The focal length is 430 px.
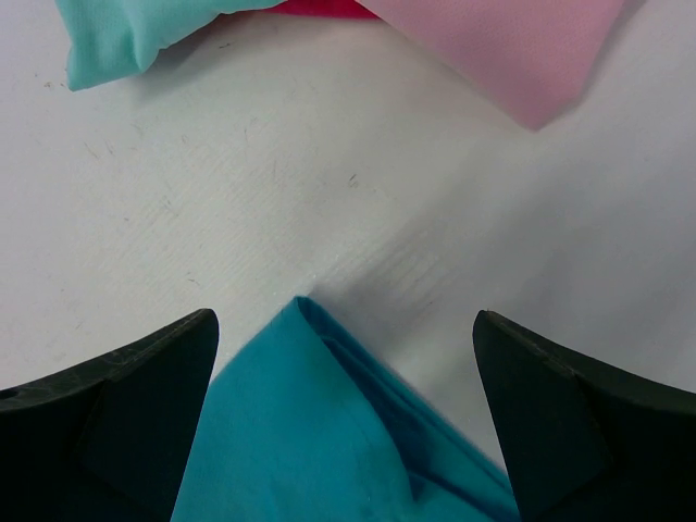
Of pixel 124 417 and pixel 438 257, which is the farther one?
pixel 438 257

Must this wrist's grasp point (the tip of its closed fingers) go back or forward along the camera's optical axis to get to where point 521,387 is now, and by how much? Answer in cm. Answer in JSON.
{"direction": "back", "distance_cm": 4.3}

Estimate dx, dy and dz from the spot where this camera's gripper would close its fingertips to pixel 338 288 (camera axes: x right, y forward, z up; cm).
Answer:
(0.0, 5.6, 0.5)

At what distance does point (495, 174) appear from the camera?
0.619 ft

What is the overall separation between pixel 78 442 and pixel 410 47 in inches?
7.81

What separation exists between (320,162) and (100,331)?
0.515 ft

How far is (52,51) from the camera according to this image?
0.843 ft

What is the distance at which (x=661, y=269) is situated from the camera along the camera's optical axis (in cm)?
17.1

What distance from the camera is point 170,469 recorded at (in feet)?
0.364

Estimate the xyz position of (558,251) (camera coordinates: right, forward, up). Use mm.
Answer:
(90, 181, 3)

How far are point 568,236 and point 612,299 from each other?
3.1 cm

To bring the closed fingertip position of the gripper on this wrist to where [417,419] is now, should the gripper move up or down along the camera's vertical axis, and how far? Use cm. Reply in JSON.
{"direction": "down", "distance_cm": 5.3}

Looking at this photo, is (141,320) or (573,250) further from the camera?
(141,320)

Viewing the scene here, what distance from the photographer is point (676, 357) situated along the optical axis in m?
0.168

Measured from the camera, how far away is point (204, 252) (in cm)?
22.5

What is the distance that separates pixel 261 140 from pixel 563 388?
0.595 ft

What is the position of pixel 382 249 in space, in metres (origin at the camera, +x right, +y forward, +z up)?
(0.017, 0.201, 0.005)

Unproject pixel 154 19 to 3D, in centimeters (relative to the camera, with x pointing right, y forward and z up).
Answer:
(-8.3, 18.5, 10.5)

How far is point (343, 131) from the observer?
20.8 cm

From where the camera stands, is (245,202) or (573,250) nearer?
(573,250)

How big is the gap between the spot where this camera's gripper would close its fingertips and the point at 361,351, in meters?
0.058

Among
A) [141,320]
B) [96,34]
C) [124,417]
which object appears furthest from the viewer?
[141,320]

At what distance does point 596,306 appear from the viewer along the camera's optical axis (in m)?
0.176

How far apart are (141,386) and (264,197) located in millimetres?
135

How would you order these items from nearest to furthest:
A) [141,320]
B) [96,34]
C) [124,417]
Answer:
[124,417]
[96,34]
[141,320]

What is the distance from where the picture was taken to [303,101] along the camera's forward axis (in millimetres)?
213

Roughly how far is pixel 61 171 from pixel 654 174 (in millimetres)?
306
